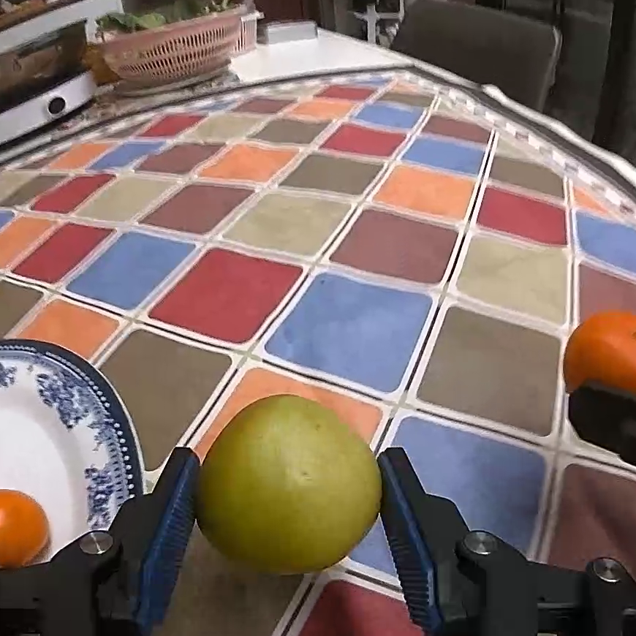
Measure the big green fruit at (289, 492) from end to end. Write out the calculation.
Physical span ≈ 4.6 cm
Opposite edges: (221, 431), (352, 549)
Apparent span = √((352 − 221)² + (549 − 431)²) = 176 px
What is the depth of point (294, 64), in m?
0.622
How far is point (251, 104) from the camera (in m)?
0.479
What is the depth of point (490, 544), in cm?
7.6
